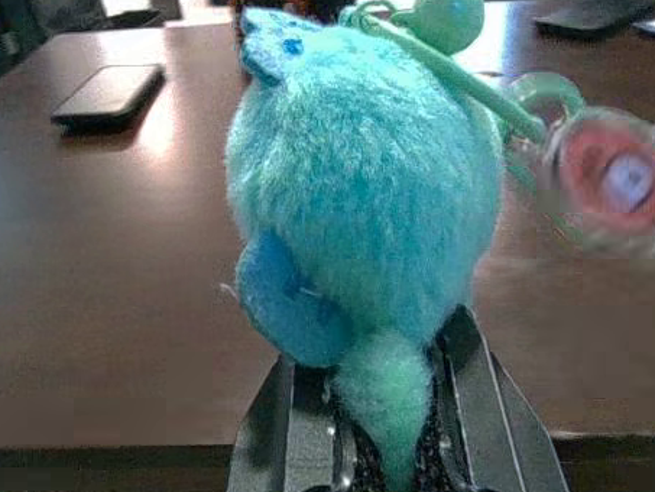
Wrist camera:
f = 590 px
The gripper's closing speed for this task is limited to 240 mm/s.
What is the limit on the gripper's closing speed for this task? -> The gripper's closing speed is limited to 240 mm/s.
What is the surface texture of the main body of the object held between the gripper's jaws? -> Soft and fluffy
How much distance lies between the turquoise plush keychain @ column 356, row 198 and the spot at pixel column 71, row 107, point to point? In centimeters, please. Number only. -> 56.5
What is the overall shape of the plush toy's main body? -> Rounded, like a ball
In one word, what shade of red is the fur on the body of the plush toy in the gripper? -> Turquoise
